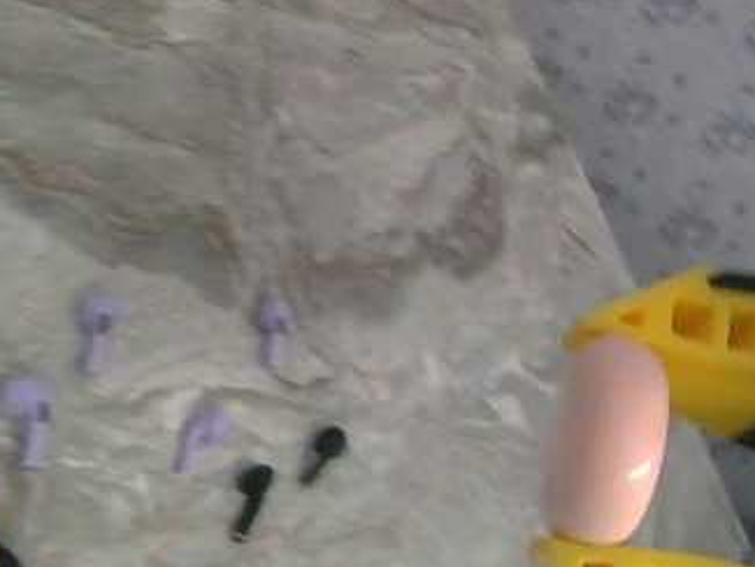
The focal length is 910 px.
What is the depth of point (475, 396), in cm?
53.3
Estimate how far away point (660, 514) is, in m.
0.63
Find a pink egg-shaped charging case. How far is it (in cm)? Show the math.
Location: (609, 442)
Edges: (590, 543), (627, 339)
Apparent span = sqrt((627 - 590)**2 + (543 - 339)**2) = 207 px
Real span ~ 4.2 cm
Distance from the camera = focal length * real span / apparent span = 910 * 4.2 / 207 = 18.5 cm
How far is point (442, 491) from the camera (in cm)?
48.2
